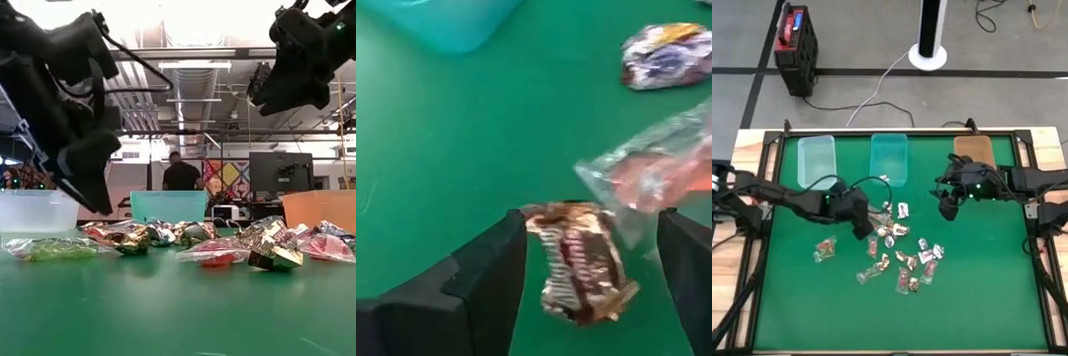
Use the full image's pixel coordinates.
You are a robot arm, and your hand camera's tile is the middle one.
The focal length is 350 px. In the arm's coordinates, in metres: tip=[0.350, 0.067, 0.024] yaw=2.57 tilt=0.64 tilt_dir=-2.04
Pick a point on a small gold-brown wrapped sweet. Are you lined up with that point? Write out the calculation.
Small gold-brown wrapped sweet: pixel (578, 260)
Spot straight below the gripper: (594, 228)
Gap right in the picture ≈ -0.005 m
Gap up in the picture ≈ -0.010 m
Picture right, in the arm's axes = (cos(yaw), sin(yaw)) = (cos(2.57), sin(2.57)) = (-0.841, 0.541)
Picture up, in the arm's axes = (-sin(yaw), cos(yaw)) = (-0.541, -0.841)
Move = gap right * picture right + gap up * picture up = -0.005 * (-0.841, 0.541) + (-0.010) * (-0.541, -0.841) = (0.010, 0.006) m
Goal = tip + move = (0.350, 0.067) + (0.010, 0.006) = (0.360, 0.073) m
Distance to move = sqrt(0.010^2 + 0.006^2) = 0.012 m
Lined up (within 0.02 m)? 0.012 < 0.02, so yes
